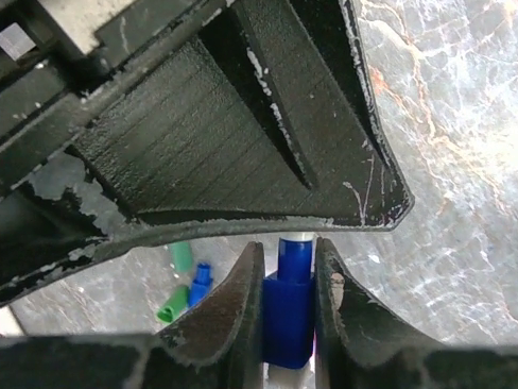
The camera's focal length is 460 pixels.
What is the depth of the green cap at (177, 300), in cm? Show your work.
Physical size ≈ 2.5 cm
Edges: (162, 320), (187, 288)
Size in the image = √((187 - 162)² + (320 - 288)²) = 41 px
Distance = focal length × physical size / size in the image = 460 × 2.5 / 41 = 28.0 cm
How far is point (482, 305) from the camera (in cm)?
28.3
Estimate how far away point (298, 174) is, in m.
0.105
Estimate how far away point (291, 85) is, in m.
0.099
